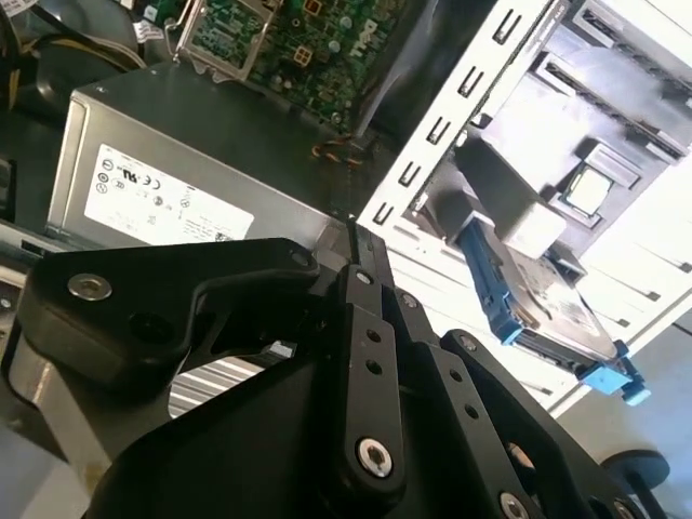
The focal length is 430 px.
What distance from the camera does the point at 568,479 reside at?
78 mm

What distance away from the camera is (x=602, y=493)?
0.255 ft

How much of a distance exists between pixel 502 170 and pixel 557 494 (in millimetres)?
245

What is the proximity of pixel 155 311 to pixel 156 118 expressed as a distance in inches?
6.47

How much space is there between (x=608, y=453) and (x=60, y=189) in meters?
2.37

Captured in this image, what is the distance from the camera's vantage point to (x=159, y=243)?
0.23 m

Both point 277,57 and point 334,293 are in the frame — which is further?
point 277,57

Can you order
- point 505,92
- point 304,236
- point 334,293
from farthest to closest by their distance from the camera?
point 505,92 → point 304,236 → point 334,293

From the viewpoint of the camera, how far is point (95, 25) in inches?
12.13

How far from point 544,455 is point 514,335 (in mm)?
173

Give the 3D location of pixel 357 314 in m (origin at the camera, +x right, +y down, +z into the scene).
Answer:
(0.003, 0.012, 0.096)

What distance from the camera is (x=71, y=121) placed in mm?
194

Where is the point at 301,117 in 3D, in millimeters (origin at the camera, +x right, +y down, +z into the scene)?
(-35, -111, 334)

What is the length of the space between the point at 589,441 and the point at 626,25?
2062 millimetres

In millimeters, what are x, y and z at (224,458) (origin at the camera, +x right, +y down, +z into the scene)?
(-17, 28, 59)

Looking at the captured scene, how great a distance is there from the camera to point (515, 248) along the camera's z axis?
24.0 cm

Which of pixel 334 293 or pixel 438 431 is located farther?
pixel 334 293

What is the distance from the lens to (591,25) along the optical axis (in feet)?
0.94

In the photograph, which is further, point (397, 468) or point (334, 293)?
point (334, 293)

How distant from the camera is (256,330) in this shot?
0.11 m

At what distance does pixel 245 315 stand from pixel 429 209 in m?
0.30

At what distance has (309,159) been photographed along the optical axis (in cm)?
26.8

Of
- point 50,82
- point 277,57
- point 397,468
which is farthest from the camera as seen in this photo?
point 50,82
